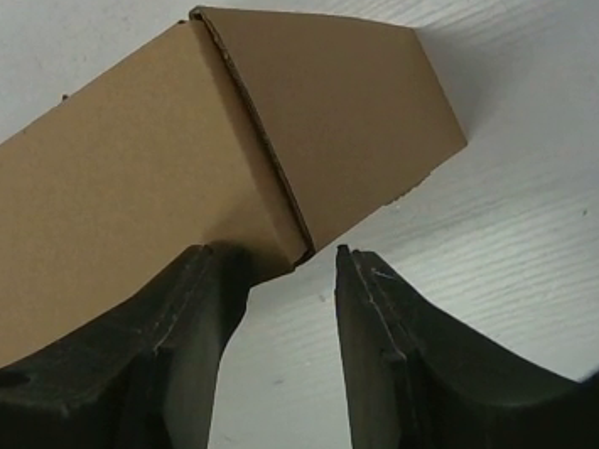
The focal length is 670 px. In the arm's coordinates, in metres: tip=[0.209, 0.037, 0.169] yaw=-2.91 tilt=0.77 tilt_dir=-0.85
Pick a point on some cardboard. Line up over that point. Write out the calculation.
Cardboard: at (259, 132)
Going straight down, the gripper lands at: (270, 214)
Error right in the image: about -0.006 m
Error up in the image: about 0.018 m
Image right, in the arm's axes = (cos(yaw), sin(yaw)) = (cos(-2.91), sin(-2.91)) = (-0.973, -0.230)
Image up, in the arm's axes = (-sin(yaw), cos(yaw)) = (0.230, -0.973)
Move = error right * image right + error up * image up = -0.006 * (-0.973, -0.230) + 0.018 * (0.230, -0.973) = (0.010, -0.016) m
Target = tip + move = (0.209, 0.037) + (0.010, -0.016) = (0.219, 0.021) m
Length of the move = sqrt(0.010^2 + (-0.016)^2) = 0.019 m
Lined up already (within 0.02 m)? 0.019 < 0.02, so yes
